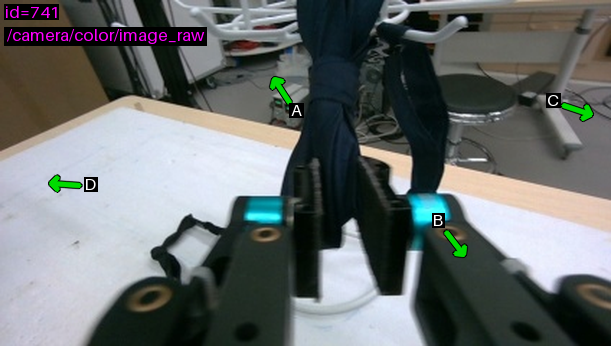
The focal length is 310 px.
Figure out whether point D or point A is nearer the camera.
Point D

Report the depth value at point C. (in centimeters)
161.1 cm

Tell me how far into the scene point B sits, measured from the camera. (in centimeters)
6.2 cm

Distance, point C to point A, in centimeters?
202.5 cm

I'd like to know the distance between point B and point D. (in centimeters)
53.8 cm

